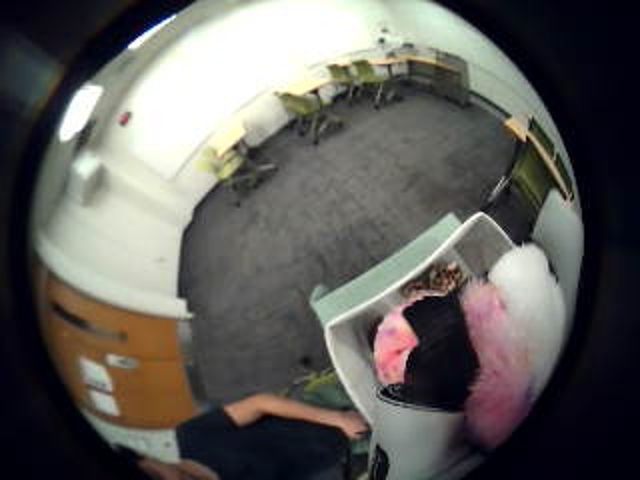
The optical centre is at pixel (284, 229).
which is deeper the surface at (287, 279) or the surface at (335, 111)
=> the surface at (335, 111)
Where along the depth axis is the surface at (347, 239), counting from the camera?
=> 1.20 metres
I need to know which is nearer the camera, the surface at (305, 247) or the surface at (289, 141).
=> the surface at (305, 247)
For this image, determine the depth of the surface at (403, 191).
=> 1.10 metres
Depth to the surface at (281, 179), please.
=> 1.90 metres
